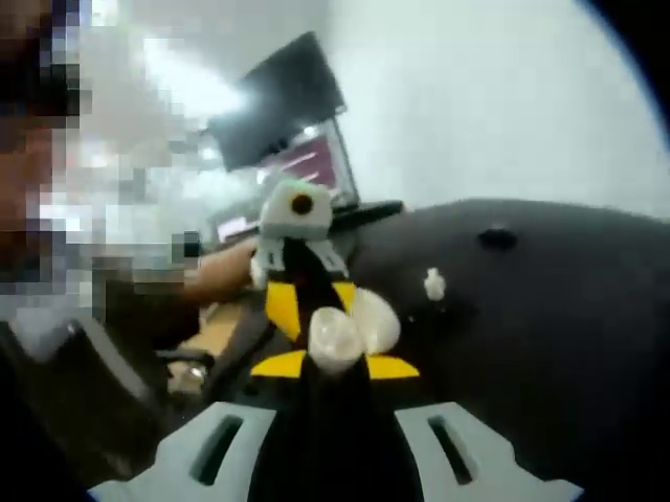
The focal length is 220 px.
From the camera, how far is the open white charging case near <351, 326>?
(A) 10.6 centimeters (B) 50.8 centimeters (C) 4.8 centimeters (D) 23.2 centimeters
A
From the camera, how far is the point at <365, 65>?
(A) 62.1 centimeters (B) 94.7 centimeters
B
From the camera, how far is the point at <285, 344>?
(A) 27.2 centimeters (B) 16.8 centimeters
B
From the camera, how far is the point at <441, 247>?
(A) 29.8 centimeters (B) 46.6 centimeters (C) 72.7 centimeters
A
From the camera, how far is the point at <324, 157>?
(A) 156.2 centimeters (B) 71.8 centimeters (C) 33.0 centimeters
B
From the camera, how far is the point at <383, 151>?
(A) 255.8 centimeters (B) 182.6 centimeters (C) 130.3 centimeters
C
